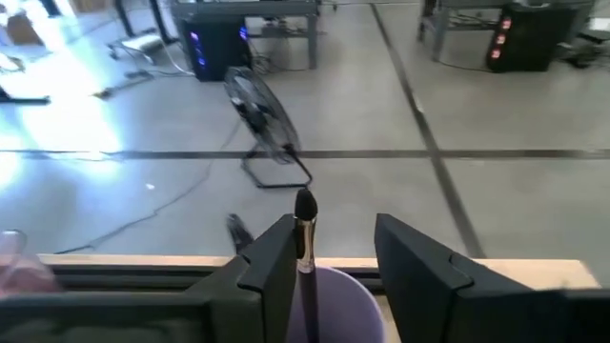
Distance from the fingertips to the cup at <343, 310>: 95 millimeters.
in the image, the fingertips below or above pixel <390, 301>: Above.
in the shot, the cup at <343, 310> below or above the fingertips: Below.
